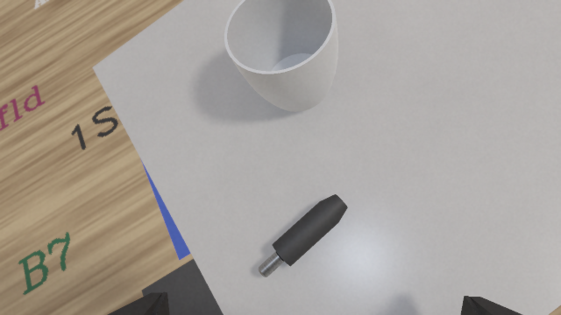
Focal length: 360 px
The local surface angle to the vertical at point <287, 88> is 3°.
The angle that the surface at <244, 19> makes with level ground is 89°.
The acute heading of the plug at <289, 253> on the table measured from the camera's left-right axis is 40°.
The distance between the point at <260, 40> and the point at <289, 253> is 10 cm.
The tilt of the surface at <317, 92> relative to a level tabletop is 79°.
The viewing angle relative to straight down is 25°.
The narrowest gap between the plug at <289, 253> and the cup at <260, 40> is 4 cm.
